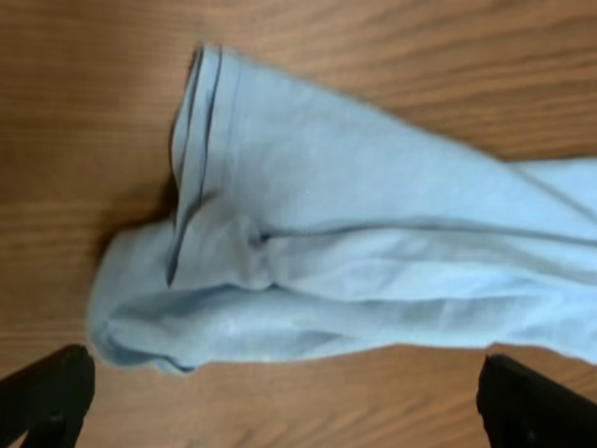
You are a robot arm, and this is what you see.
Q: depth check: the point at (382, 405) vs the point at (337, 173), which is farther
A: point at (382, 405)
Q: Between the point at (476, 426) and the point at (51, 120), which is at greater depth?
A: point at (476, 426)
Q: Compared with the point at (423, 123), is the point at (299, 31) closer to the camera?
A: Yes.
Q: I'd like the distance from the camera to the point at (268, 171). (Unit: metres) No need to be exact. Number only.
A: 0.22
Q: The point at (476, 426) to the point at (337, 173), how far in metres? No need to be exact. Number only.
A: 0.27
Q: Between the point at (51, 120) and the point at (382, 405), how far is it in metres? No need to be exact. Number only.
A: 0.28
